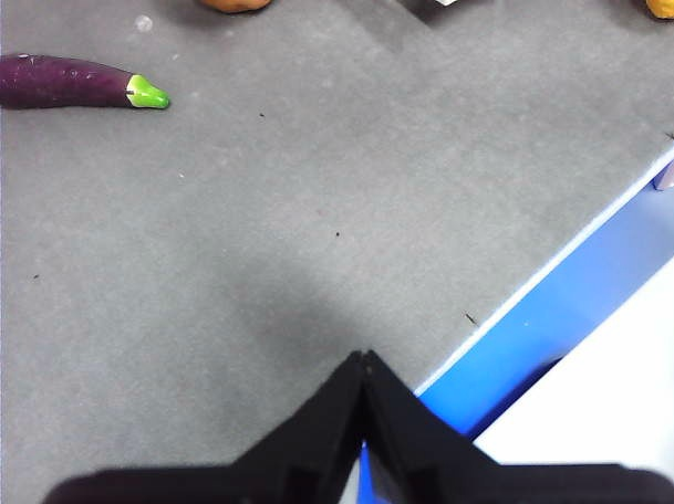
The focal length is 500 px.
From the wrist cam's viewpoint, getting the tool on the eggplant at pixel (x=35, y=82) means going up.
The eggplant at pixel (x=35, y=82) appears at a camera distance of 42cm.
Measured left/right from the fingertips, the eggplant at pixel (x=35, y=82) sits 27cm left.
